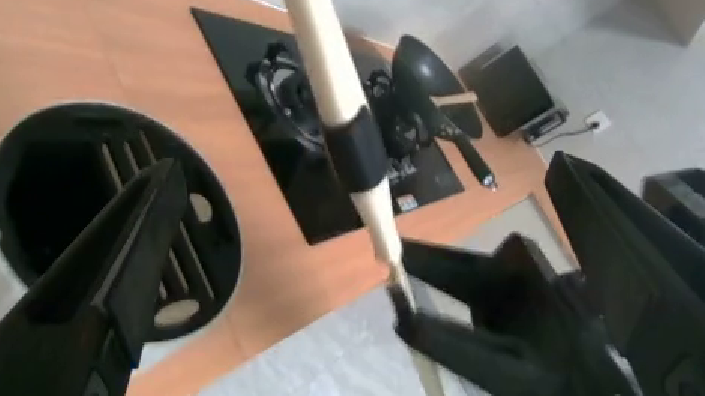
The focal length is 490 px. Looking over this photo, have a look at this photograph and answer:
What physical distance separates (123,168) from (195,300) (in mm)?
83

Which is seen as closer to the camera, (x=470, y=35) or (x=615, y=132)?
(x=470, y=35)

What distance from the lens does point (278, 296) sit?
2.006 feet

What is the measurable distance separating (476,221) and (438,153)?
0.701ft

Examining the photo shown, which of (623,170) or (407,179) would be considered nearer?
(407,179)

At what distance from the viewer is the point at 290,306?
2.047ft

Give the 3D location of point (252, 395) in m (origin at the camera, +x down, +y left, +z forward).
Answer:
(0.591, 0.298, 1.445)

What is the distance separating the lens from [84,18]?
0.572 m

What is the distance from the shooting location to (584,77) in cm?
222.7

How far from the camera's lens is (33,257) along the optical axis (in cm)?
20.5

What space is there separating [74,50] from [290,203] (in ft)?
1.126

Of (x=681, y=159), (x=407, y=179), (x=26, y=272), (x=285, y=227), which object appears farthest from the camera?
(x=681, y=159)

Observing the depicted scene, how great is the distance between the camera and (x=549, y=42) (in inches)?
86.41

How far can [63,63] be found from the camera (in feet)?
1.687

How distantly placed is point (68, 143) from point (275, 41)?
2.374 feet

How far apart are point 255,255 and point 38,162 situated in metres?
0.391

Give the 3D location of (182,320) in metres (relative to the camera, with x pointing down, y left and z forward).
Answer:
(0.061, 0.085, 0.240)

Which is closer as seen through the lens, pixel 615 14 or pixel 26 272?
pixel 26 272

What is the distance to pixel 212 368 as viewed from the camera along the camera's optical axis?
474 millimetres

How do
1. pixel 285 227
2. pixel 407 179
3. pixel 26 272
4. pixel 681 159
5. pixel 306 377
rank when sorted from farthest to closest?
1. pixel 681 159
2. pixel 306 377
3. pixel 407 179
4. pixel 285 227
5. pixel 26 272

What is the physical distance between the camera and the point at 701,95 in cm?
206.0

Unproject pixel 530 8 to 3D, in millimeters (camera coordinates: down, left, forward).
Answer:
(-670, -628, 1724)

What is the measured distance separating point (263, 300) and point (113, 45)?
0.366 meters
